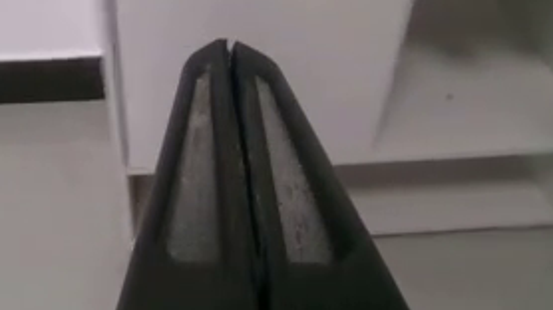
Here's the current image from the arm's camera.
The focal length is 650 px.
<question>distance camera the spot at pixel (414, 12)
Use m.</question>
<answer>It's roughly 0.688 m from the lens.</answer>
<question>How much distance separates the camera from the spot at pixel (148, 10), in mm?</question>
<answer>Approximately 423 mm.</answer>
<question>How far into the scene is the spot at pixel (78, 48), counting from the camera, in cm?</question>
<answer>Approximately 69.0 cm.</answer>
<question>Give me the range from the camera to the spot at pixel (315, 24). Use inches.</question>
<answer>Approximately 18.2 in.</answer>
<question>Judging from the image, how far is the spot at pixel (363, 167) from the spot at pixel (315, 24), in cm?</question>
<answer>Close to 25.9 cm.</answer>
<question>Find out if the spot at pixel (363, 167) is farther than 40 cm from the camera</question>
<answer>yes</answer>
